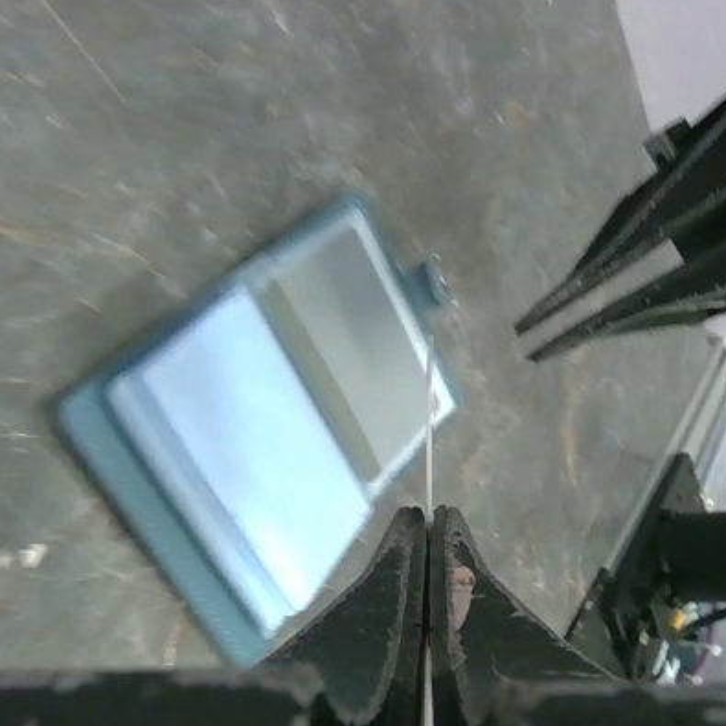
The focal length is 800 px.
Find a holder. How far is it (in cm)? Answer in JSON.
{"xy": [236, 442], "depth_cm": 25.0}
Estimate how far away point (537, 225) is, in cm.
47.7
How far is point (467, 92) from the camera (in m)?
0.426
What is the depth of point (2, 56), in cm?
21.6
